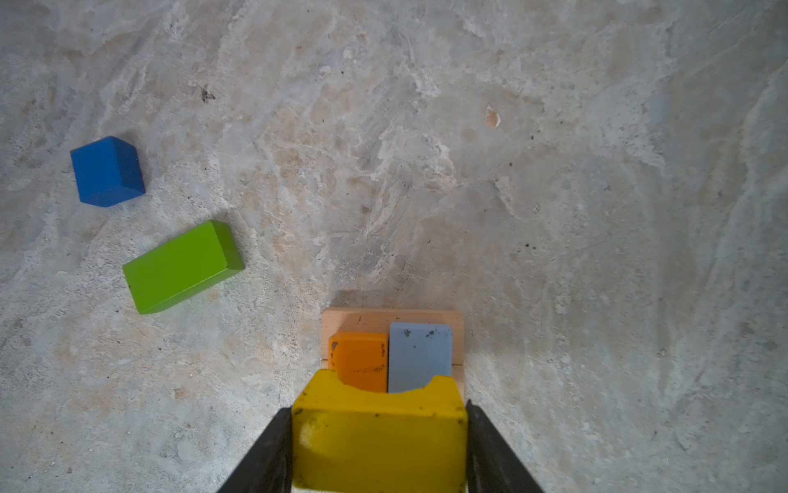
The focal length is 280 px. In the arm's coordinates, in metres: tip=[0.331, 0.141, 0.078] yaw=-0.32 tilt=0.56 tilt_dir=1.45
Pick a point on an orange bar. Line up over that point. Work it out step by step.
Orange bar: at (357, 350)
Going straight down, the gripper lands at: (377, 423)
Error right in the image ≈ -0.014 m
Error up in the image ≈ 0.016 m
Image right, in the arm's axes = (cos(yaw), sin(yaw)) = (cos(-0.32), sin(-0.32)) = (0.949, -0.315)
Image up, in the arm's axes = (-sin(yaw), cos(yaw)) = (0.315, 0.949)
Move = error right × image right + error up × image up = -0.014 × (0.949, -0.315) + 0.016 × (0.315, 0.949) = (-0.008, 0.020) m
New position = tip + move = (0.331, 0.141) + (-0.008, 0.020) = (0.323, 0.161) m
Distance to move = √((-0.008)² + 0.020²) = 0.022 m
Lined up before moving (within 0.02 m)? 0.022 ≥ 0.02, so no
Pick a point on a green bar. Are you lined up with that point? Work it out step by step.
Green bar: at (195, 261)
Going straight down, the gripper lands at: (377, 423)
Error right in the image ≈ -0.109 m
Error up in the image ≈ 0.058 m
Image right, in the arm's axes = (cos(yaw), sin(yaw)) = (cos(-0.32), sin(-0.32)) = (0.949, -0.315)
Image up, in the arm's axes = (-sin(yaw), cos(yaw)) = (0.315, 0.949)
Move = error right × image right + error up × image up = -0.109 × (0.949, -0.315) + 0.058 × (0.315, 0.949) = (-0.085, 0.089) m
New position = tip + move = (0.331, 0.141) + (-0.085, 0.089) = (0.246, 0.230) m
Distance to move = √((-0.085)² + 0.089²) = 0.123 m
Lined up (within 0.02 m)? 0.123 ≥ 0.02, so no
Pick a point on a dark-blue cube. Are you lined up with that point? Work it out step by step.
Dark-blue cube: at (105, 161)
Going straight down, the gripper lands at: (377, 423)
Error right in the image ≈ -0.166 m
Error up in the image ≈ 0.114 m
Image right, in the arm's axes = (cos(yaw), sin(yaw)) = (cos(-0.32), sin(-0.32)) = (0.949, -0.315)
Image up, in the arm's axes = (-sin(yaw), cos(yaw)) = (0.315, 0.949)
Move = error right × image right + error up × image up = -0.166 × (0.949, -0.315) + 0.114 × (0.315, 0.949) = (-0.122, 0.160) m
New position = tip + move = (0.331, 0.141) + (-0.122, 0.160) = (0.209, 0.301) m
Distance to move = √((-0.122)² + 0.160²) = 0.201 m
Lined up (within 0.02 m)? 0.201 ≥ 0.02, so no
